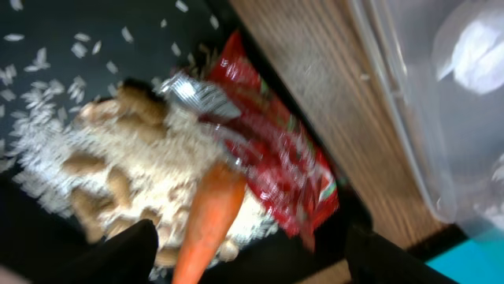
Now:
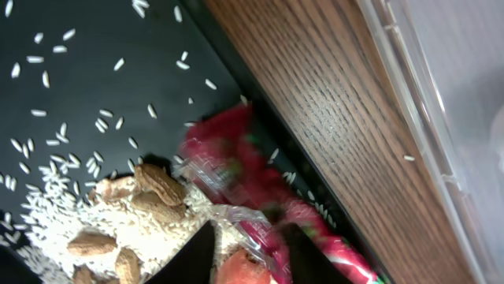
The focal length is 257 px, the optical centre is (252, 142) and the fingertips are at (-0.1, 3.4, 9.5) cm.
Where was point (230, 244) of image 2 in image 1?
[209, 158]
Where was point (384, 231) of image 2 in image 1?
[344, 144]
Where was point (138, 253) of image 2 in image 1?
[127, 171]
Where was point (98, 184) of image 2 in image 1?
[83, 108]
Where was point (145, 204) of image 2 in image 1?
[129, 125]
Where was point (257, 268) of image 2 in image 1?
[233, 176]
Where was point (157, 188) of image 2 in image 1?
[138, 110]
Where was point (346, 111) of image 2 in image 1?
[309, 33]
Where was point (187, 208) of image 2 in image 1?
[168, 127]
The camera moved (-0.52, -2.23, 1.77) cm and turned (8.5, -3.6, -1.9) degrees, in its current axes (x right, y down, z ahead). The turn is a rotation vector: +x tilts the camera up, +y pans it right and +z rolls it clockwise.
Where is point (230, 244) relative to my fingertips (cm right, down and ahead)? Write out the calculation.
In image 1: (209, 158)
Lens distortion: small
With the camera's turn undone = (209, 158) rotated by (-8.5, 3.6, 1.9) degrees = (224, 195)
Shift in y = 195 - 244 = -49 px
Pixels from centre = 195 - 142 = 53 px
Depth = (focal length * move down - pixels from centre * move ahead) / shift = (257 * (-2.23) - 53 * 1.77) / (-49) = (-573.11 - 93.81) / (-49) = -666.92 / (-49) = 13.6 cm
Right of the camera = (x - centre x) * depth / focal length = (230 - 252) * 13.6 / 257 = -1.2 cm
Down from the camera = (y - centre y) * depth / focal length = (244 - 142) * 13.6 / 257 = 5.4 cm
From the fingertips = (right, down, depth) - fingertips = (-1.2, 5.4, 13.6) - (-0.1, 3.4, 9.5) = (-1.1, 2.0, 4.1) cm
Would closing now pinch that exact spot? no
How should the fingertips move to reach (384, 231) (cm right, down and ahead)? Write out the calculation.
In image 1: (344, 144)
Lens distortion: small
With the camera's turn undone = (344, 144) rotated by (-8.5, 3.6, 1.9) degrees = (363, 186)
Shift in y = 186 - 231 = -45 px
Pixels from centre = 186 - 142 = 44 px
Depth = (focal length * move down - pixels from centre * move ahead) / shift = (257 * (-2.23) - 44 * 1.77) / (-45) = (-573.11 - 77.88) / (-45) = -650.99 / (-45) = 14.5 cm
Right of the camera = (x - centre x) * depth / focal length = (384 - 252) * 14.5 / 257 = 7.4 cm
Down from the camera = (y - centre y) * depth / focal length = (231 - 142) * 14.5 / 257 = 5.0 cm
From the fingertips = (right, down, depth) - fingertips = (7.4, 5.0, 14.5) - (-0.1, 3.4, 9.5) = (7.5, 1.6, 5.0) cm
Would closing now pinch that exact spot? no
